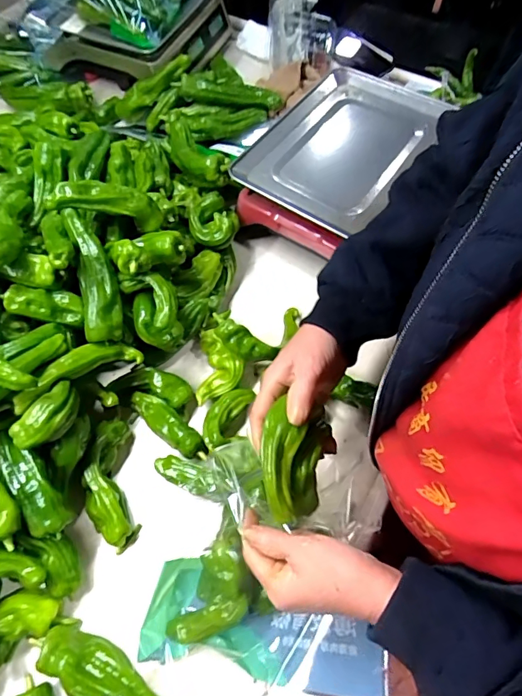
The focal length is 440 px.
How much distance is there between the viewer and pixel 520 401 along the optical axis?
0.224 metres

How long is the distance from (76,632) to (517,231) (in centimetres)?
52.8

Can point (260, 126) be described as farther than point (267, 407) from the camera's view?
Yes

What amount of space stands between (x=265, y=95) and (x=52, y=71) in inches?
17.73

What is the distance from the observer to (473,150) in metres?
0.364

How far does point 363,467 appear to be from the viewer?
0.541m

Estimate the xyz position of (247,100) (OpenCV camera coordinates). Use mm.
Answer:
(-24, -443, 783)

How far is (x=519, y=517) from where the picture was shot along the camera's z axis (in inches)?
9.72

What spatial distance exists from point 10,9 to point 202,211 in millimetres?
767

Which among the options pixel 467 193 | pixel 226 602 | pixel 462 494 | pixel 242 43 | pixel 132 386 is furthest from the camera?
pixel 242 43

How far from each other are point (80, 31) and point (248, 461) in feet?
2.718

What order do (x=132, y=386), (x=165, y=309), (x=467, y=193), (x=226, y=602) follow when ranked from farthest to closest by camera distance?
1. (x=132, y=386)
2. (x=165, y=309)
3. (x=226, y=602)
4. (x=467, y=193)

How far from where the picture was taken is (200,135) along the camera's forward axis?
2.554 feet

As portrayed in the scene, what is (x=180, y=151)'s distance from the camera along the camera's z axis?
66.9 cm

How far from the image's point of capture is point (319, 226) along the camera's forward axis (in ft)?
1.947

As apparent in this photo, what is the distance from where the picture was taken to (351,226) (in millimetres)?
604

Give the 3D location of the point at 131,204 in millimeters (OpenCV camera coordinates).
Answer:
(-161, -178, 542)

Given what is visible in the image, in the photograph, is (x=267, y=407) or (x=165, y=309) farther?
(x=165, y=309)

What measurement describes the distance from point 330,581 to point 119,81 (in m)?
0.960

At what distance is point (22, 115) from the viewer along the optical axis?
755 mm

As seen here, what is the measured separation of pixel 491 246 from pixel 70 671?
0.516 meters

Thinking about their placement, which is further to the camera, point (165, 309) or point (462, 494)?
point (165, 309)

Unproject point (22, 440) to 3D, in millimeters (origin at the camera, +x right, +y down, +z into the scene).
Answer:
(-244, 95, 449)
